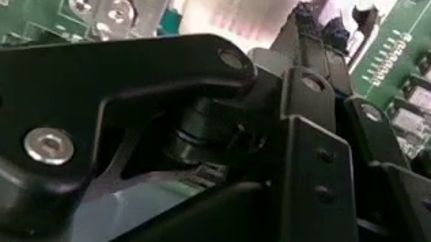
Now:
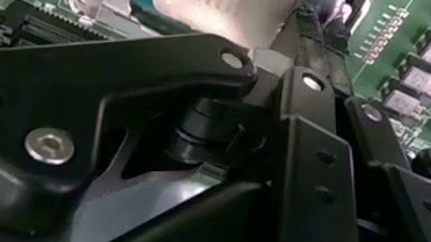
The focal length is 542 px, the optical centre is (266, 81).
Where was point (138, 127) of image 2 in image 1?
on the gripper
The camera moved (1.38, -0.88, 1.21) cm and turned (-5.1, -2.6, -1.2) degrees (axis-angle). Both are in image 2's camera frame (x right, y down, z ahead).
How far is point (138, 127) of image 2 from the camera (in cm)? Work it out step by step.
In image 1: it moves with the camera, so can't triangulate
Estimated depth ≈ 9.8 cm
